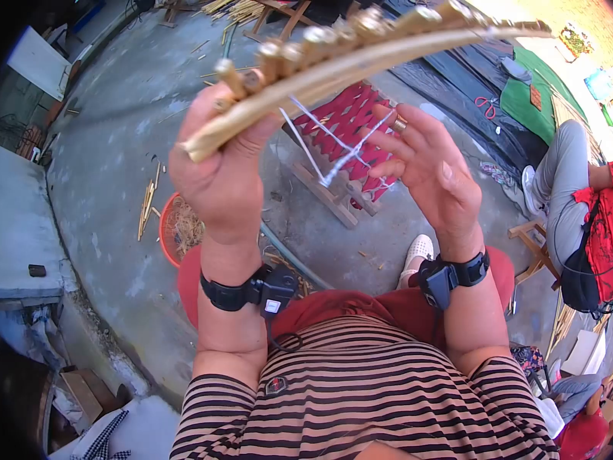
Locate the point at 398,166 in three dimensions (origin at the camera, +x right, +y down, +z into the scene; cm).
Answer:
(9.9, -6.9, 23.6)

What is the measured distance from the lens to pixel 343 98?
1.574ft

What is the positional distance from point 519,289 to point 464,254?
95.4 cm

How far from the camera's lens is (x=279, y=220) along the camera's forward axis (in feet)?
2.496

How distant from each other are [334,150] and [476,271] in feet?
1.196

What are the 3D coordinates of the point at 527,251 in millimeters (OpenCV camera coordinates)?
(991, 101, 711)

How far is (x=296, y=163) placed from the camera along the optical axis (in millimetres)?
767

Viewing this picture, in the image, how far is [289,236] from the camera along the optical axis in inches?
29.70

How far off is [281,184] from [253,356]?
58.9cm

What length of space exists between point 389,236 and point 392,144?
0.574 m

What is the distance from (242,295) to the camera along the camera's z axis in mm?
227

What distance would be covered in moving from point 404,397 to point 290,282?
0.165m

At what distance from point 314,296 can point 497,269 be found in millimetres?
332

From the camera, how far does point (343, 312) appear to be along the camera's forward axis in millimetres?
432

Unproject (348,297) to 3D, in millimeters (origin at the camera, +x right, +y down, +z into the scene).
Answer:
(82, 135, 450)

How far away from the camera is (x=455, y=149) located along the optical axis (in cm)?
18.2

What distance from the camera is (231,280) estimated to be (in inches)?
8.16

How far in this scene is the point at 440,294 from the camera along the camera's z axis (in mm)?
237
